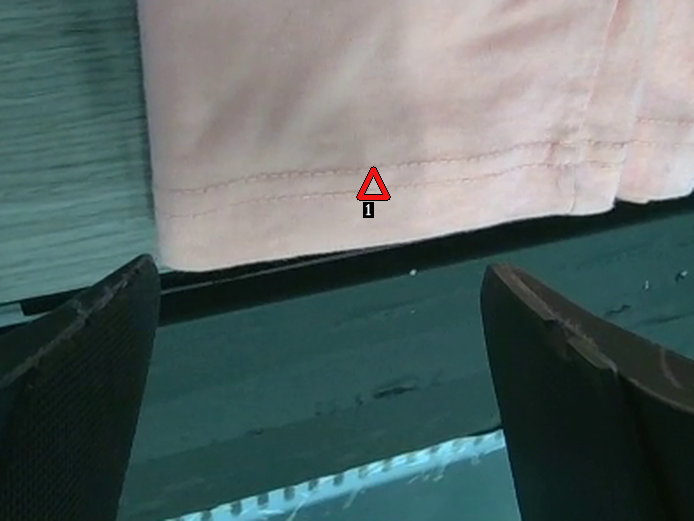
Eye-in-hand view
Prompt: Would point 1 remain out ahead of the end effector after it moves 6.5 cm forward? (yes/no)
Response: No

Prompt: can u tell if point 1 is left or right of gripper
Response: Right

